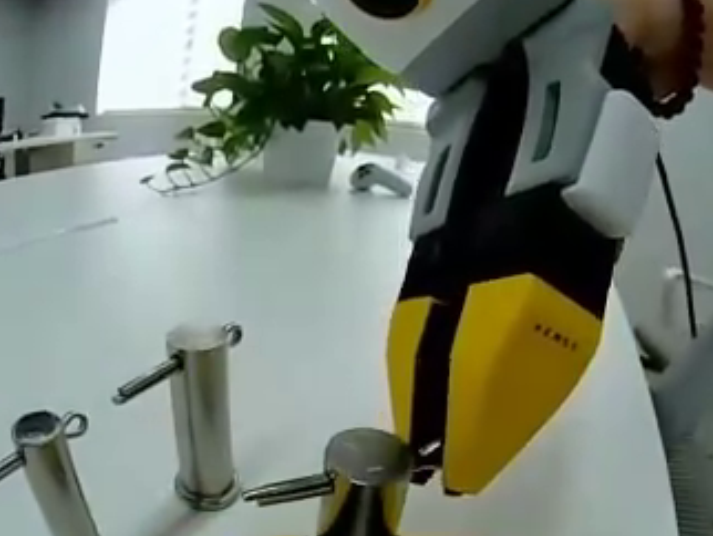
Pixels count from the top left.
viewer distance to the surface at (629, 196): 0.1 m
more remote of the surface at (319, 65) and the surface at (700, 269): the surface at (700, 269)
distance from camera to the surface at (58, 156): 2.7 m
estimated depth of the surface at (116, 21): 3.3 m
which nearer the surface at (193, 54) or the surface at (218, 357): the surface at (218, 357)
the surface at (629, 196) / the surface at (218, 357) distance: 0.1 m
